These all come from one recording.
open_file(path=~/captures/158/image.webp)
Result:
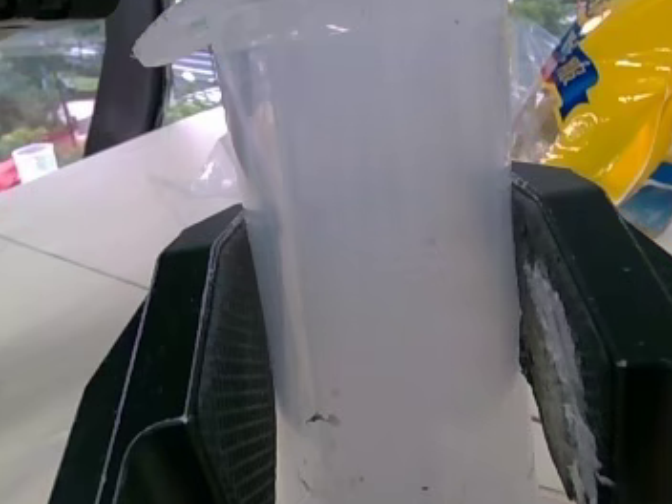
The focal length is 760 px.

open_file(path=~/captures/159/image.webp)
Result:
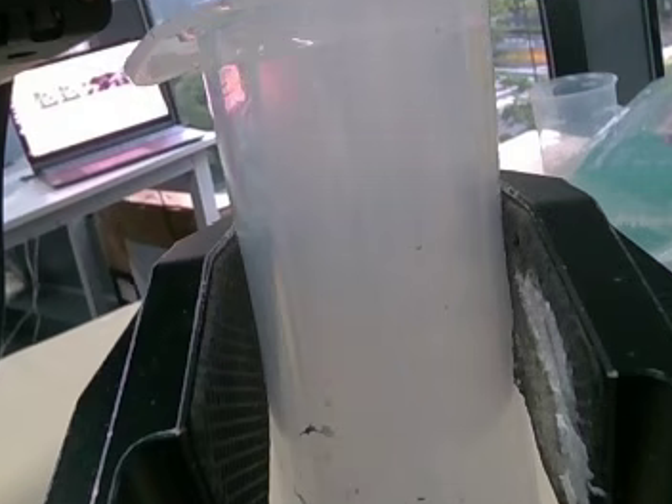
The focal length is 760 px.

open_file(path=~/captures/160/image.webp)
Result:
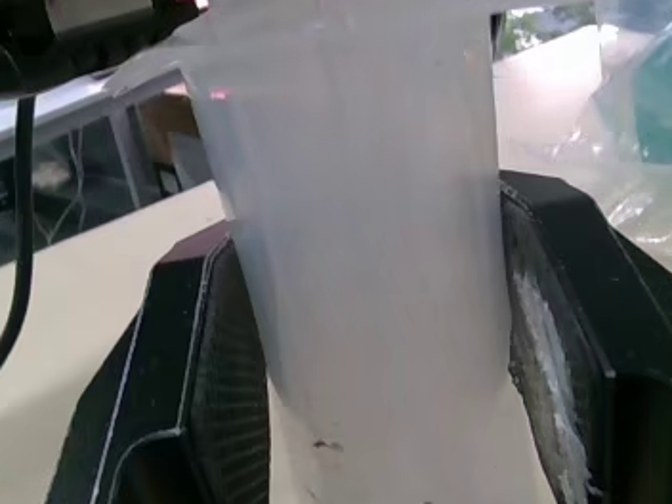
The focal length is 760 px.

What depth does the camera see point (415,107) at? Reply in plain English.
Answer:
That's 7.7 cm.
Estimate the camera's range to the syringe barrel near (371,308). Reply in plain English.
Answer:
It's roughly 8.5 cm from the lens.
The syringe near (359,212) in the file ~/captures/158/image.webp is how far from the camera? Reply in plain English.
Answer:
Maybe 8.1 cm.
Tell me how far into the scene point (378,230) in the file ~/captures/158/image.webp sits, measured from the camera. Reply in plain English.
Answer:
Maybe 8.2 cm.
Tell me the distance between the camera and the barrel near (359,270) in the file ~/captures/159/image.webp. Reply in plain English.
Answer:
About 8.1 cm.
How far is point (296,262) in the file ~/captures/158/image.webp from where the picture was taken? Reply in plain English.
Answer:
8.5 cm, roughly.
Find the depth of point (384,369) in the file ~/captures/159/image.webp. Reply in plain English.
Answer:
The depth is 8.5 cm.
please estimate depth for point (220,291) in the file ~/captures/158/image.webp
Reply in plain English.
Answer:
It's about 7.9 cm away.
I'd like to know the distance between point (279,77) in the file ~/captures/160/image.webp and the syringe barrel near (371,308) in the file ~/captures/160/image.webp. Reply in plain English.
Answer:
roughly 2.8 cm
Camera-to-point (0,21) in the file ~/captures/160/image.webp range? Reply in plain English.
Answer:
Its depth is about 9.7 cm.
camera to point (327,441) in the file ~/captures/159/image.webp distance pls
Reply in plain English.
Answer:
The camera is 9.0 cm from point (327,441) in the file ~/captures/159/image.webp.
